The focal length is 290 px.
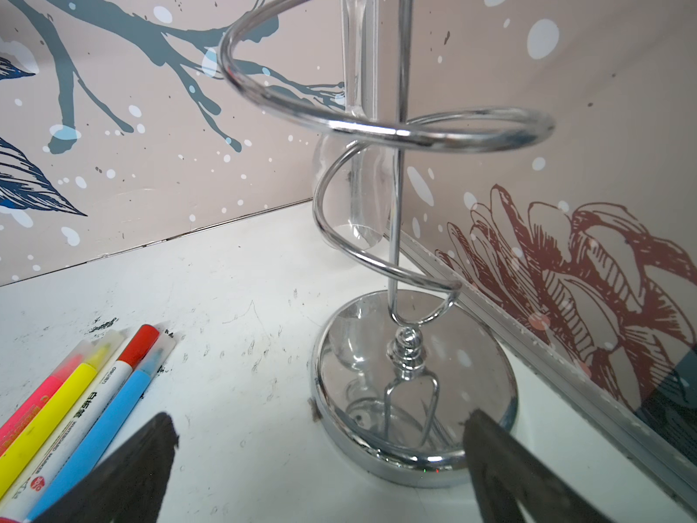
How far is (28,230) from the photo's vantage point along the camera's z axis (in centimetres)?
35.7

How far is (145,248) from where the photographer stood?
1.287 ft

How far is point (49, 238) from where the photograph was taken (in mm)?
371

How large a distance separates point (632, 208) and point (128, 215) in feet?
1.81

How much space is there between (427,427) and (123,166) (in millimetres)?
466

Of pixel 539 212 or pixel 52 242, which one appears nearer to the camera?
pixel 539 212

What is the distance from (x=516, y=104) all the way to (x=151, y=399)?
37.5cm

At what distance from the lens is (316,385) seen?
8.66 inches

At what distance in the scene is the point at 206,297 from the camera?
31.1 centimetres

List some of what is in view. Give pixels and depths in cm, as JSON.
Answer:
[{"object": "chrome spiral stand", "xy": [414, 390], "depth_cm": 21.1}]

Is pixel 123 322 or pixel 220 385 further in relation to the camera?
pixel 123 322

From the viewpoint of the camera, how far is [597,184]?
0.748ft

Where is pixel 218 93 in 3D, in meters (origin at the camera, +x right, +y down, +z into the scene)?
(-0.184, -0.219, 0.392)

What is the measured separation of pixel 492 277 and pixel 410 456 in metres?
0.23

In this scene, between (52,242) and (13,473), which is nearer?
(13,473)

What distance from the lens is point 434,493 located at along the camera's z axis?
0.18m

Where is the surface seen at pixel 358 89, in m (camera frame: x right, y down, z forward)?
(0.013, -0.247, 0.454)

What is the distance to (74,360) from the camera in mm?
242
